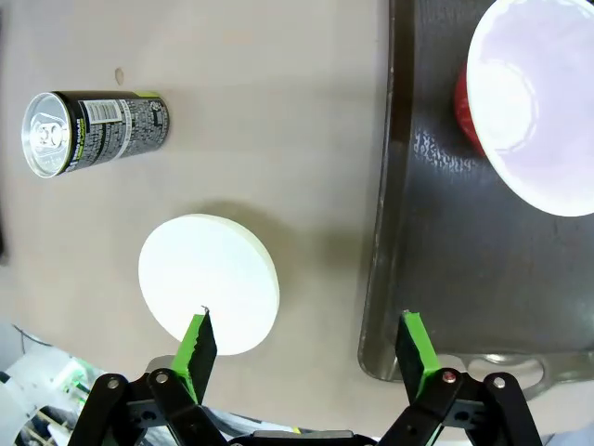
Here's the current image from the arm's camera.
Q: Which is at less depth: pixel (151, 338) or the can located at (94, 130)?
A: Closer: the can located at (94, 130)
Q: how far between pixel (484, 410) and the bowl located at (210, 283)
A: Approximately 20.2 cm.
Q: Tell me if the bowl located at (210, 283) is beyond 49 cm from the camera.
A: no
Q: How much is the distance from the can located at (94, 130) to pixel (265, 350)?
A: Around 23.7 cm.
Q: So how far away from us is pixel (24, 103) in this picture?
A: Somewhere near 27.8 cm.
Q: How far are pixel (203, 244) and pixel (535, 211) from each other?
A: I get 24.7 cm.
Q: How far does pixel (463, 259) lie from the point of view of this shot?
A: Depth: 23.5 cm.
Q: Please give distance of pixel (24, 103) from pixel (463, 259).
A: Roughly 48.1 cm in a straight line.
